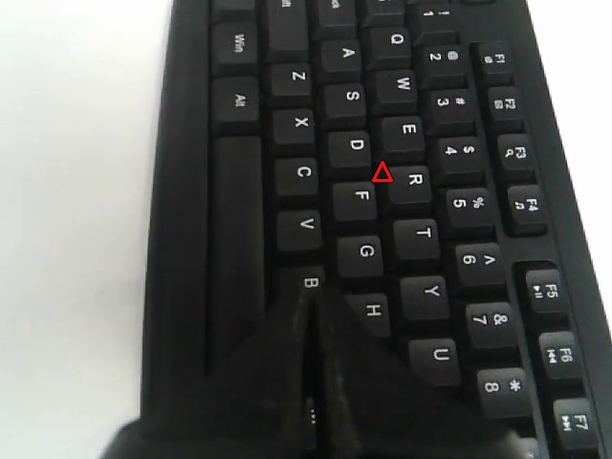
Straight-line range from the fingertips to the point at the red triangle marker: seven centimetres.
